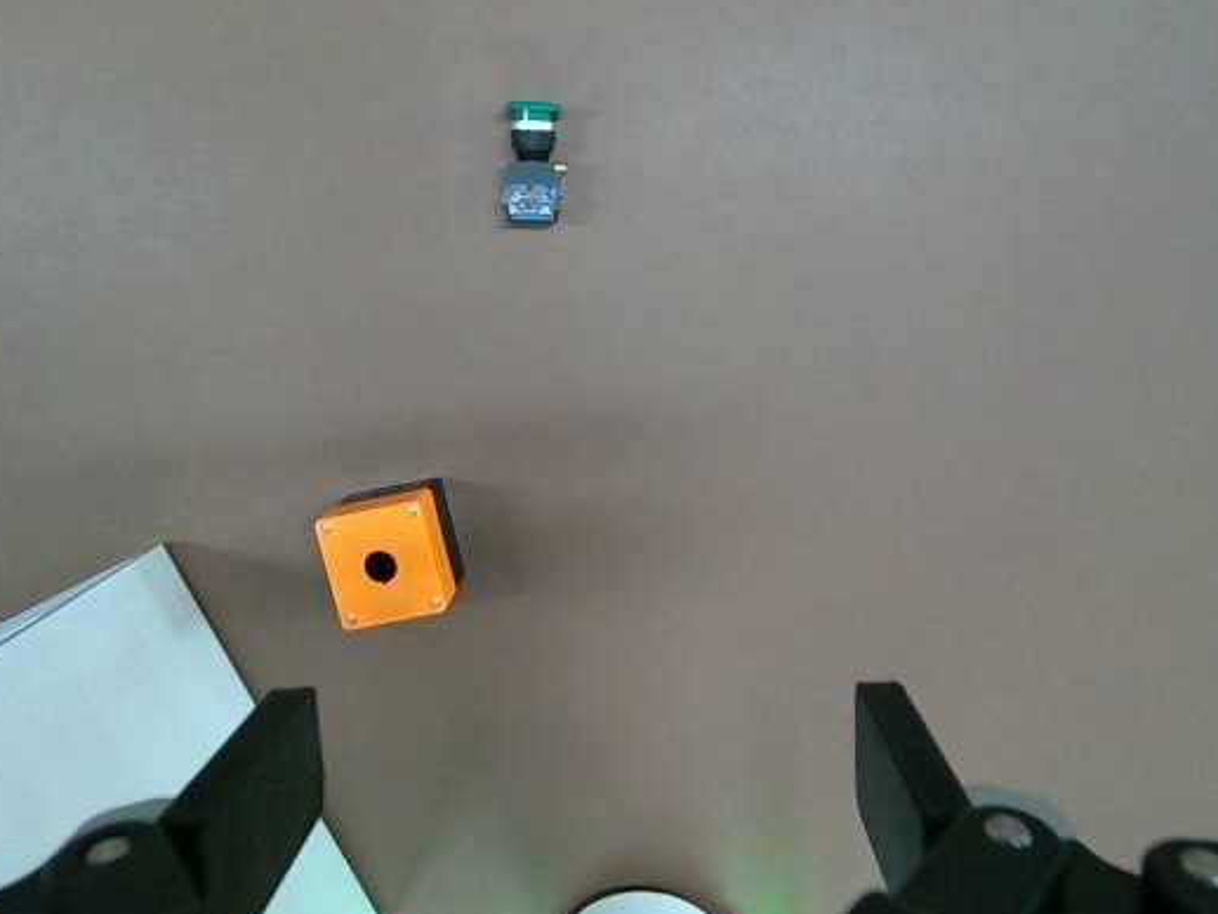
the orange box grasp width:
3.3 in
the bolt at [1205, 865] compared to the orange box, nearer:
the bolt
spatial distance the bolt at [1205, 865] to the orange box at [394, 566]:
22.0 in
